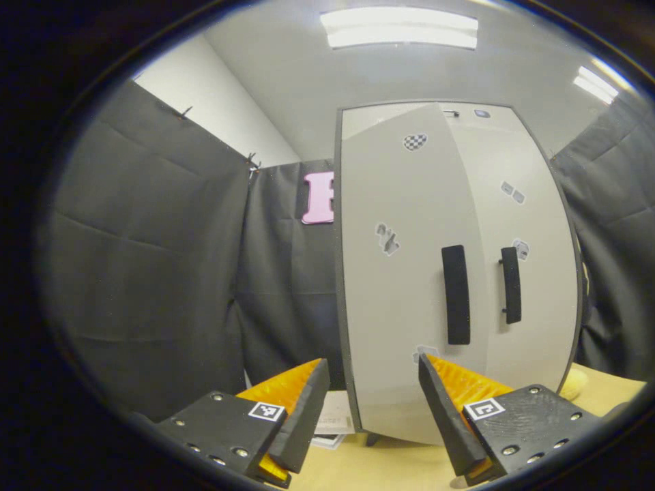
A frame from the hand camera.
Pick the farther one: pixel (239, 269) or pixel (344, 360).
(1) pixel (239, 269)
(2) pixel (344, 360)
1
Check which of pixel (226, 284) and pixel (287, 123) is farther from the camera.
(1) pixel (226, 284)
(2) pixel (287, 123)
2
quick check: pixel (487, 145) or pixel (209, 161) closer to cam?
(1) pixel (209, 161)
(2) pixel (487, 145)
2
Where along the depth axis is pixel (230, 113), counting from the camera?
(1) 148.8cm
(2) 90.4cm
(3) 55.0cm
1
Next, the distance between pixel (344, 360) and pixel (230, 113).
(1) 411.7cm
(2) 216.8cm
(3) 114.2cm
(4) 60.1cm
2
